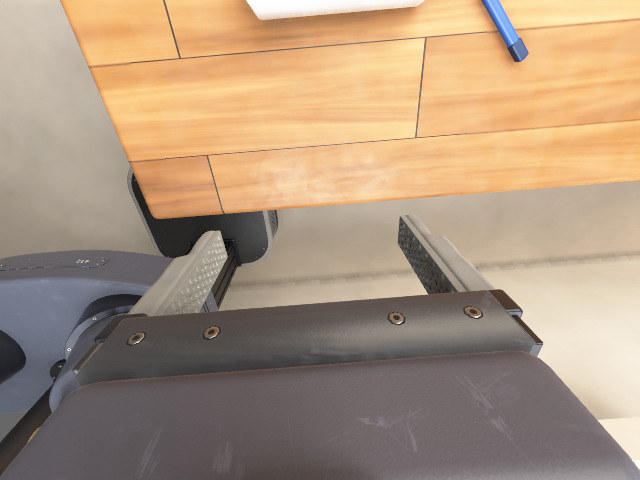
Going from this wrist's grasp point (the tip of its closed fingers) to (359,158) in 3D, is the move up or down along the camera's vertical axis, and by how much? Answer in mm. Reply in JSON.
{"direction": "up", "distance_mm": 124}

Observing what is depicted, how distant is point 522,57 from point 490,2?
3.11 inches

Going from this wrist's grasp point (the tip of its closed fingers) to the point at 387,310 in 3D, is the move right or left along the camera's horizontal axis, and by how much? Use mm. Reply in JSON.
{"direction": "right", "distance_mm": 25}

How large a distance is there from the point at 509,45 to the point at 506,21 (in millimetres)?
27

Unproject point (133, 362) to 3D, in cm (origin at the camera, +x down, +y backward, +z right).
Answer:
(3.0, -6.4, -4.6)

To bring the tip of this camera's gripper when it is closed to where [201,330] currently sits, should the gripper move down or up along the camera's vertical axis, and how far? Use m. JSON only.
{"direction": "down", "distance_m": 0.027}

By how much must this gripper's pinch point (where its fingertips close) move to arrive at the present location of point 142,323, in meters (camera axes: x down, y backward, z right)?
(0.026, 0.089, -0.046)

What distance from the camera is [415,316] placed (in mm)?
70

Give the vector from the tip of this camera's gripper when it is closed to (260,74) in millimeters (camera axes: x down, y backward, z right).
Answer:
(-217, -176, -73)

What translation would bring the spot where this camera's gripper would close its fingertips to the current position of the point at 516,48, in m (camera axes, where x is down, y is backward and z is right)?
(-0.240, -0.161, 0.254)

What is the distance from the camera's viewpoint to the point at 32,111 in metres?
1.004

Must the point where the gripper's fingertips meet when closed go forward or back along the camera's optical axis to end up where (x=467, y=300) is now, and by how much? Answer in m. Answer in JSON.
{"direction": "back", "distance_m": 0.090}

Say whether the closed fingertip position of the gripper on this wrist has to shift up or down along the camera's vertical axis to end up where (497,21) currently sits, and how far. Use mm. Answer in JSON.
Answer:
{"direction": "up", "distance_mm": 265}

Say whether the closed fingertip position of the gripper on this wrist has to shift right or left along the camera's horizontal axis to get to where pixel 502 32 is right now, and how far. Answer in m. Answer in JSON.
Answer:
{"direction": "right", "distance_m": 0.233}

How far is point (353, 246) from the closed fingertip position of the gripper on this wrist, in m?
1.196

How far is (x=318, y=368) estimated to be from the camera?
0.058 m

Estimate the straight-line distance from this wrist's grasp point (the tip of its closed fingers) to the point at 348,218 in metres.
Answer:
1.118

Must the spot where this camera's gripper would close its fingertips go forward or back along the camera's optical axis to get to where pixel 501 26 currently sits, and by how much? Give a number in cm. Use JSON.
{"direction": "forward", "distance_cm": 15.1}

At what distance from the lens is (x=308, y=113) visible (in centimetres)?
36.4
